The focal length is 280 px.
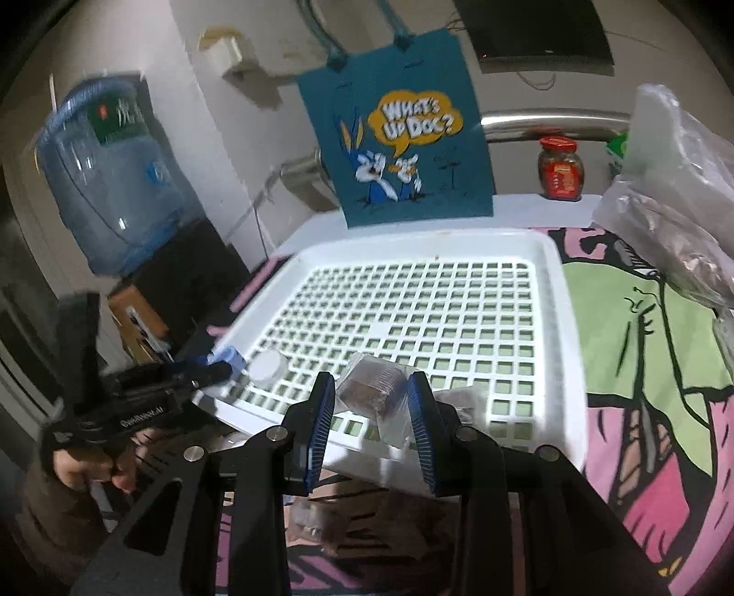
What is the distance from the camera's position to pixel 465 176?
36.7 cm

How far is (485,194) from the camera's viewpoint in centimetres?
36.8

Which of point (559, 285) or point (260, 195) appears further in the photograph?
point (260, 195)

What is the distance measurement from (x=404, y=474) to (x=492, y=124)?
1.648ft

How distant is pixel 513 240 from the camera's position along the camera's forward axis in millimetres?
259

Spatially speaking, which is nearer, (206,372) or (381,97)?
(206,372)

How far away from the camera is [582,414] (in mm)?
111

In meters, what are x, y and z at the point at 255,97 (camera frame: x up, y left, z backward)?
(0.467, 0.251, -0.458)

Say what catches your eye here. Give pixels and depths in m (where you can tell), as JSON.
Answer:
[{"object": "blue bottle", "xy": [108, 184]}, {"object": "clear-wrapped brown block", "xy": [374, 390]}, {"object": "red-lidded jar", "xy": [561, 168], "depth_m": 0.318}]

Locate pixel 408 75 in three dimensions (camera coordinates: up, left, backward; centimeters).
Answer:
(33.3, -5.6, -29.8)

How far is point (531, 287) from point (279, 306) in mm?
277

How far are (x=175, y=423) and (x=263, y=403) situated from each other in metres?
0.141

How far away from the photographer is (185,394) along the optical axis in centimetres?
17.1

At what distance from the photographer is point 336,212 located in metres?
0.587

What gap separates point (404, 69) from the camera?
11.53 inches

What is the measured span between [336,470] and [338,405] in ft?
0.131

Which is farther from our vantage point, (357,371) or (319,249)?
(319,249)

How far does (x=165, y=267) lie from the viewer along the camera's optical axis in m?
0.407
